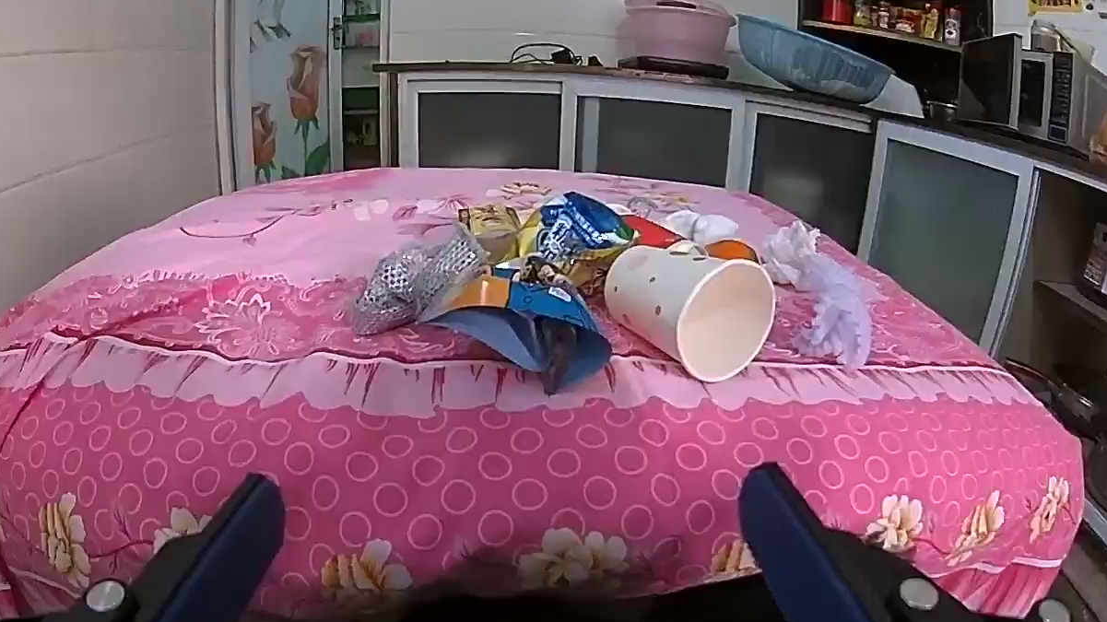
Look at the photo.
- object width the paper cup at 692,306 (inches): 2
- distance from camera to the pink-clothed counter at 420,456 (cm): 24
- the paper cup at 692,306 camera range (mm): 276
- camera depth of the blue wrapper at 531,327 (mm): 269
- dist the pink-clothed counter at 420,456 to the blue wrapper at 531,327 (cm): 8
